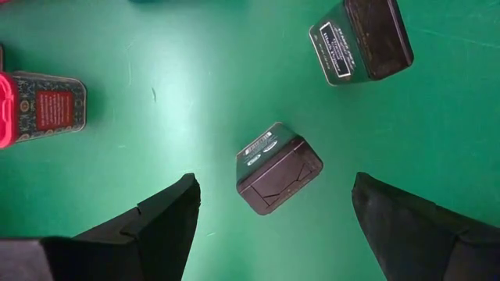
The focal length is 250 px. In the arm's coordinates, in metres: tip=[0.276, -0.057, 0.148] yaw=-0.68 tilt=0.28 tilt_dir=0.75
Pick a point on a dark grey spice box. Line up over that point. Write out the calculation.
Dark grey spice box: at (279, 167)
Going straight down, the gripper lands at: (264, 165)
Offset right in the image ≈ 0.010 m
Offset up in the image ≈ -0.001 m
Image right, in the arm's axes = (cos(yaw), sin(yaw)) = (cos(-0.68), sin(-0.68)) = (0.778, -0.629)
Image up, in the arm's axes = (-sin(yaw), cos(yaw)) = (0.629, 0.778)
Move = offset right × image right + offset up × image up = 0.010 × (0.778, -0.629) + (-0.001) × (0.629, 0.778) = (0.007, -0.007) m
Target = tip + move = (0.276, -0.057) + (0.007, -0.007) = (0.283, -0.064) m
Distance to move = √(0.007² + (-0.007)²) = 0.010 m
Lined up to begin with (within 0.02 m)? 0.010 < 0.02, so yes
